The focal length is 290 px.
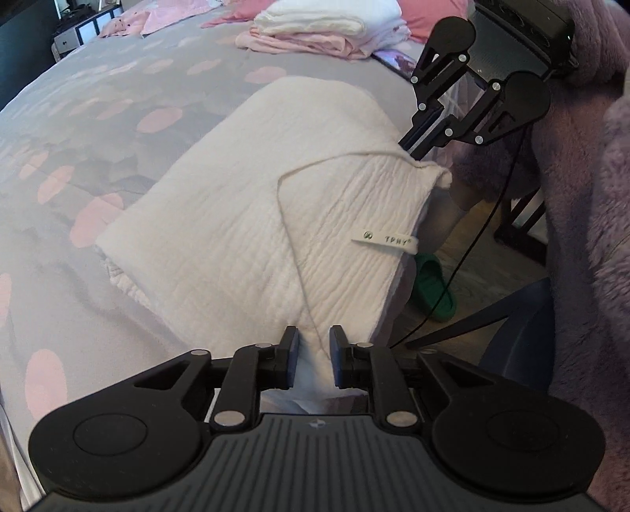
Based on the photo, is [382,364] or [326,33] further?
[326,33]

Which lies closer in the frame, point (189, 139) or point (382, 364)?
point (382, 364)

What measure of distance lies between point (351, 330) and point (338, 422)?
10.3 cm

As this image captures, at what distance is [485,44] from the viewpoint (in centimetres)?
16.5

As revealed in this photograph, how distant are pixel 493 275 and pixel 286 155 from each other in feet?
2.626

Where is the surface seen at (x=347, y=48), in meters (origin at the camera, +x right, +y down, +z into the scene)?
(0.054, -0.383, 0.422)

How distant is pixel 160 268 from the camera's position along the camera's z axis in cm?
15.9

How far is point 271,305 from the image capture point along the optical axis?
0.514 feet

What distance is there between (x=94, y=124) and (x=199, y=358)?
0.503m

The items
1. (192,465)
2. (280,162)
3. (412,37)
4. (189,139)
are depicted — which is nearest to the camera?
(192,465)

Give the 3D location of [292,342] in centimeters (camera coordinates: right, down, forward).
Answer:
(-1.1, 3.3, 12.1)

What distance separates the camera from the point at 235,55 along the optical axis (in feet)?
1.476

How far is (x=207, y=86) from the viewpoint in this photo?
381mm

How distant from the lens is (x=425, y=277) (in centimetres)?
72.1

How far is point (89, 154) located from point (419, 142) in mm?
425

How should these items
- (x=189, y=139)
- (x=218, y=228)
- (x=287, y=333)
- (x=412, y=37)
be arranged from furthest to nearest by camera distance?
(x=412, y=37) → (x=189, y=139) → (x=218, y=228) → (x=287, y=333)

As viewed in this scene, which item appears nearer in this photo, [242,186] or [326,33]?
[242,186]

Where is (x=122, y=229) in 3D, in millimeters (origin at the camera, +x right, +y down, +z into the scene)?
(-137, -23, 173)

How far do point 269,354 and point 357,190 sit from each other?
5.27 inches

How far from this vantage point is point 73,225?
239mm

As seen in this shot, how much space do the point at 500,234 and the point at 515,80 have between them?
0.763 metres

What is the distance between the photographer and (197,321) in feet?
0.487

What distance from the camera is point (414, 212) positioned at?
197mm
